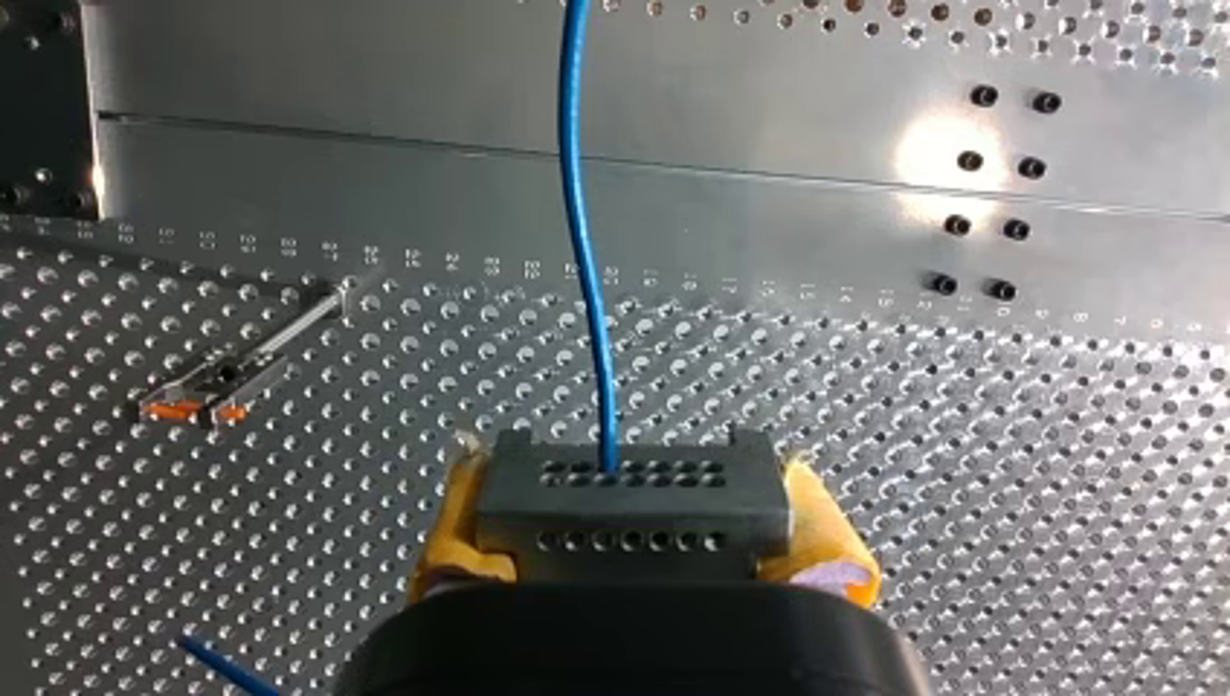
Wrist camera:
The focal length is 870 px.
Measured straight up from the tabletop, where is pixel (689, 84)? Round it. Measured up from the tabletop, pixel (689, 84) is at 0.00 metres.
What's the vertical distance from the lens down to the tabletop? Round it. The lens's height over the tabletop is 0.43 metres.
